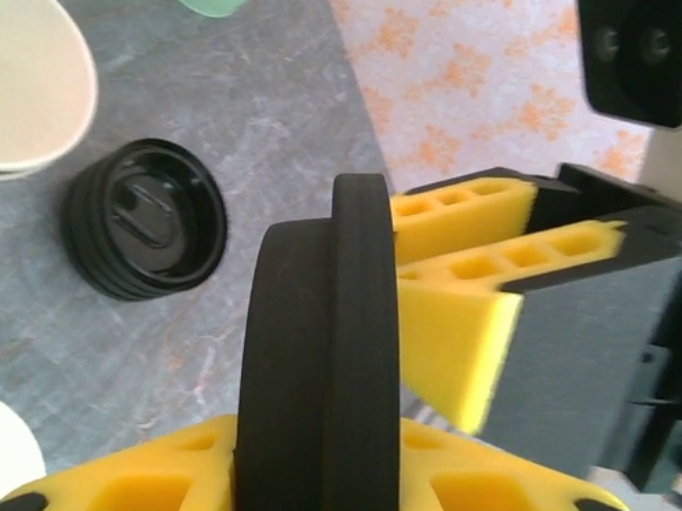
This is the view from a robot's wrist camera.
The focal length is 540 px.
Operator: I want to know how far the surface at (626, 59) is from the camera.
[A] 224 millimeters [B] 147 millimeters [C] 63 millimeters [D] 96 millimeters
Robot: [B] 147 millimeters
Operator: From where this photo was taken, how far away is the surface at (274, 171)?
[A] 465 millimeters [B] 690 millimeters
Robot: [A] 465 millimeters
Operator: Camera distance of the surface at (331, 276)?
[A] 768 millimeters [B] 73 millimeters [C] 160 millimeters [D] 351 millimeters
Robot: [B] 73 millimeters
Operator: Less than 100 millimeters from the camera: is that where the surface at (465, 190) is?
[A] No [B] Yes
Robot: [A] No
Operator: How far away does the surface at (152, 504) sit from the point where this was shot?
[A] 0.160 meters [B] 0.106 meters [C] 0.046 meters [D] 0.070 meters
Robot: [D] 0.070 meters
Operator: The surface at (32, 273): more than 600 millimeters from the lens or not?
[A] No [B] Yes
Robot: [A] No
